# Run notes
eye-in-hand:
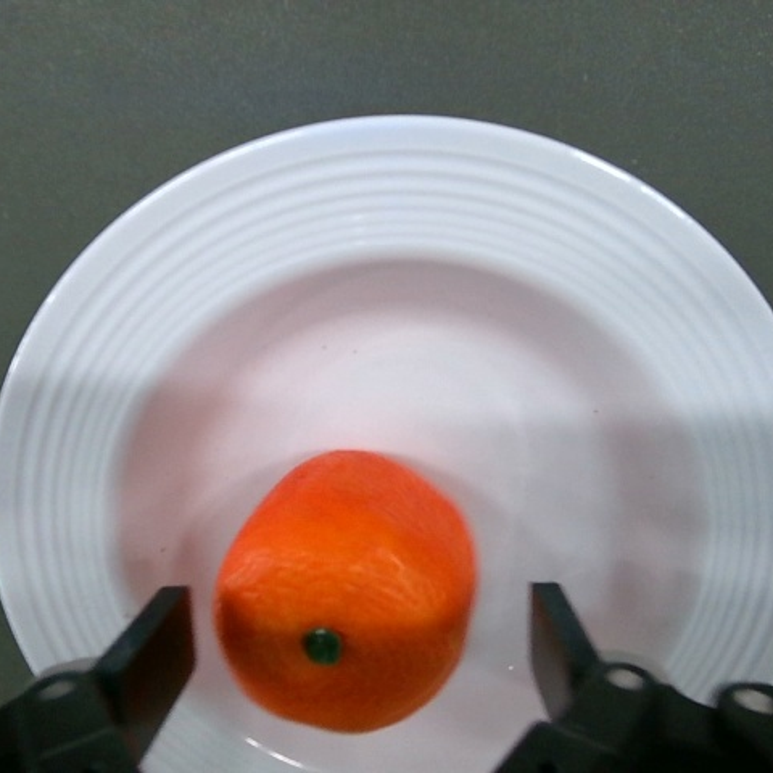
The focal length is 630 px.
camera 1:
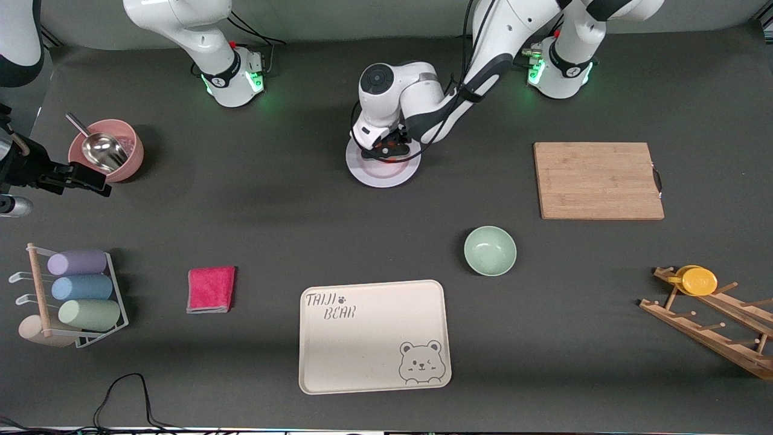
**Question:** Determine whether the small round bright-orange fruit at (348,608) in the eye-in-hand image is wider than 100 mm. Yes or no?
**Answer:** no

